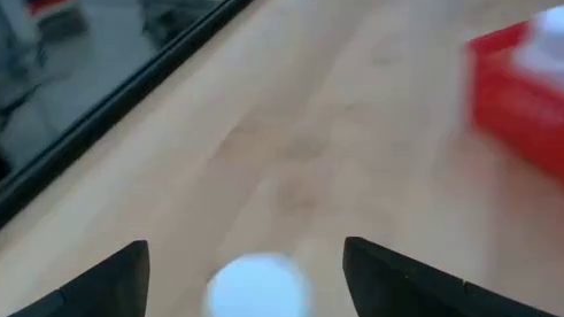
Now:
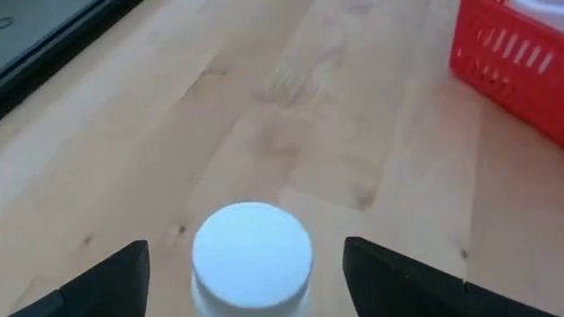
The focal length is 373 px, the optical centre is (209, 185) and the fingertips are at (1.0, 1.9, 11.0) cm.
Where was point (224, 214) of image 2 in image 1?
[237, 264]
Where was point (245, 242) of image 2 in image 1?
[251, 290]
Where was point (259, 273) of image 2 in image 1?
[263, 315]
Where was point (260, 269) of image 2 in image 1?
[264, 312]
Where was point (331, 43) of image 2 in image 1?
[353, 97]
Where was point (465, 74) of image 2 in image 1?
[481, 126]
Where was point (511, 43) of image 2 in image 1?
[518, 99]
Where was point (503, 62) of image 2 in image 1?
[513, 117]
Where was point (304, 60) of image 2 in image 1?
[328, 115]
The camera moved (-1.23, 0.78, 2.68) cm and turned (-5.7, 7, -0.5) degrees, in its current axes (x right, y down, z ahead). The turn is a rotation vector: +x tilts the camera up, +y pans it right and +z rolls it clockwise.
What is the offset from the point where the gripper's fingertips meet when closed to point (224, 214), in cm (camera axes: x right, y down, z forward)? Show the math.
In image 1: (237, 264)
Lens distortion: small
With the camera's turn undone = (237, 264) rotated by (5.7, -7, 0.5) degrees = (191, 226)
Shift in x = 191 - 224 = -33 px
Pixels from centre = 191 - 209 = -18 px
Depth = (focal length * move right - pixels from centre * move ahead) / shift = (373 * (-1.23) - (-18) * 2.68) / (-33) = (-458.79 - (-48.24)) / (-33) = -410.55 / (-33) = 12.4 cm
Right of the camera = (x - centre x) * depth / focal length = (224 - 209) * 12.4 / 373 = 0.5 cm
Down from the camera = (y - centre y) * depth / focal length = (214 - 185) * 12.4 / 373 = 1.0 cm
From the fingertips = (right, down, depth) - fingertips = (0.5, 1.0, 12.4) - (1.0, 1.9, 11.0) = (-0.5, -0.9, 1.4) cm
Is that point where the fingertips would close? no
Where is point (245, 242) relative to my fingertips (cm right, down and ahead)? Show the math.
In image 1: (251, 290)
Lens distortion: small
With the camera's turn undone = (251, 290) rotated by (5.7, -7, 0.5) degrees = (204, 251)
Shift in x = 204 - 245 = -41 px
Pixels from centre = 204 - 209 = -5 px
Depth = (focal length * move right - pixels from centre * move ahead) / shift = (373 * (-1.23) - (-5) * 2.68) / (-41) = (-458.79 - (-13.4)) / (-41) = -445.39 / (-41) = 10.9 cm
Right of the camera = (x - centre x) * depth / focal length = (245 - 209) * 10.9 / 373 = 1.1 cm
Down from the camera = (y - centre y) * depth / focal length = (242 - 185) * 10.9 / 373 = 1.7 cm
From the fingertips = (right, down, depth) - fingertips = (1.1, 1.7, 10.9) - (1.0, 1.9, 11.0) = (0.1, -0.2, -0.1) cm
Is that point where the fingertips would close? yes
